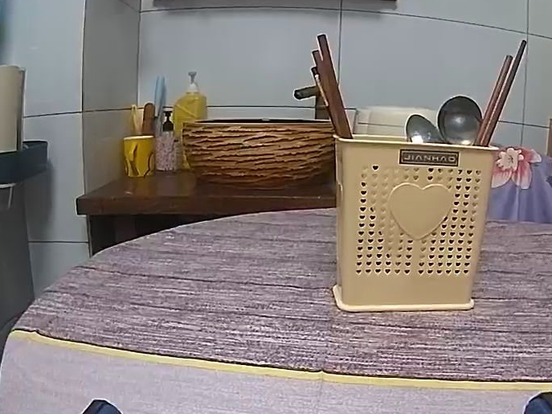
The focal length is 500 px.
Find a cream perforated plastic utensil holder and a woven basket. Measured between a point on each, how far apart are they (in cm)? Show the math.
Cream perforated plastic utensil holder: pixel (410, 203), depth: about 42.1 cm
Woven basket: pixel (253, 153), depth: about 99.4 cm
Difference across the image: about 27.8 cm
Depth difference = 99.4 - 42.1 = 57.3 cm
Straight-line distance = sqrt(difference across the image^2 + depth difference^2) = sqrt(27.8^2 + 57.3^2) = 63.7 cm
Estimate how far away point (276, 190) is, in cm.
103.7
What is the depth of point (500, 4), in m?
1.324
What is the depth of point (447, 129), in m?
0.461
